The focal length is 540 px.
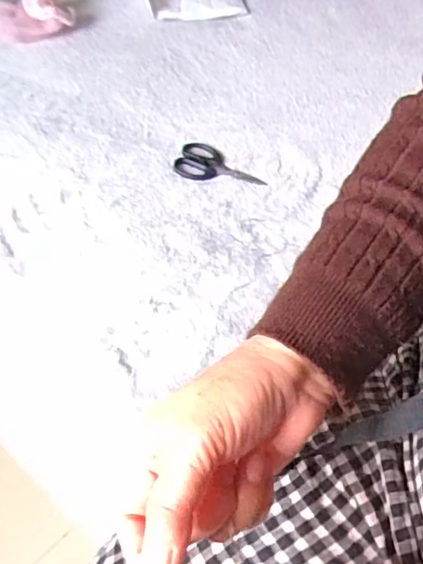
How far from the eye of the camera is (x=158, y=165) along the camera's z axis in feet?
2.232

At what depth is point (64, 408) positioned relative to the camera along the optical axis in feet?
1.629

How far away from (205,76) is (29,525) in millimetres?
791

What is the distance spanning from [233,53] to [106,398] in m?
0.575

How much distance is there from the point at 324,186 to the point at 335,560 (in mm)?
452

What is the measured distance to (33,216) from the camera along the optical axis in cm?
61.5

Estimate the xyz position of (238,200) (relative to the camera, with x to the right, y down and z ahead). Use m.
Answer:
(0.033, -0.099, 0.651)

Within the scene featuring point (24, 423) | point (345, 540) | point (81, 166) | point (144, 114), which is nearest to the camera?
point (345, 540)

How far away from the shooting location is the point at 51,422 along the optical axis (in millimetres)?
496

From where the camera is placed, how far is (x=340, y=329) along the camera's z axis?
270mm

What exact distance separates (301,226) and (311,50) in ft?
1.111

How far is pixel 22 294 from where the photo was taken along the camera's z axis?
0.555 m

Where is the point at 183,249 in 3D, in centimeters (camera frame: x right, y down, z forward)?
(-3.1, -3.7, 60.1)

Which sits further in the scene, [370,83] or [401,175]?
[370,83]

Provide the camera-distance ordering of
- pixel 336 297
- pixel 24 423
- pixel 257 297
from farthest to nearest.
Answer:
1. pixel 257 297
2. pixel 24 423
3. pixel 336 297

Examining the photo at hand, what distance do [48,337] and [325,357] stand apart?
1.104 ft

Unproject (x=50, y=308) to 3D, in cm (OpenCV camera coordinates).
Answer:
(-16.0, 2.6, 54.2)

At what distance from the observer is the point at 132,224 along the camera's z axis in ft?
2.015

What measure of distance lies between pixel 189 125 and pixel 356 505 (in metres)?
0.551

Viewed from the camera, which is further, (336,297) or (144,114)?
(144,114)

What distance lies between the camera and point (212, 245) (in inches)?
24.01

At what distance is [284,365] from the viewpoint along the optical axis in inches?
10.22

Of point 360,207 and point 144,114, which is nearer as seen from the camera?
point 360,207
